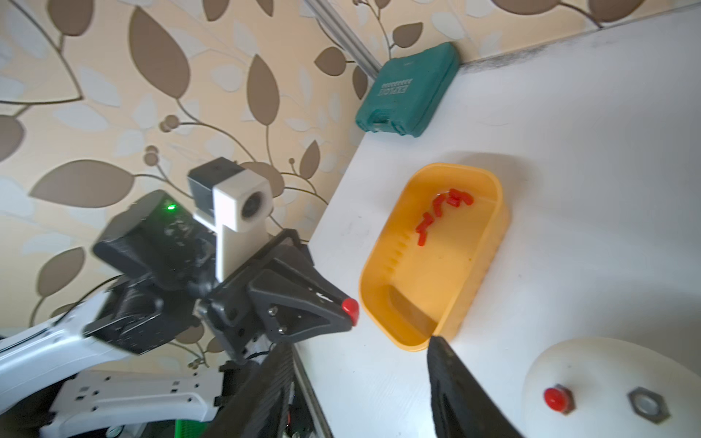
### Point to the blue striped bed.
No blue striped bed in this image

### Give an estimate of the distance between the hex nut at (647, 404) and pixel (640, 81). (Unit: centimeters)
33.6

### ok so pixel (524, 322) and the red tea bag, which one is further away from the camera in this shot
No red tea bag in view

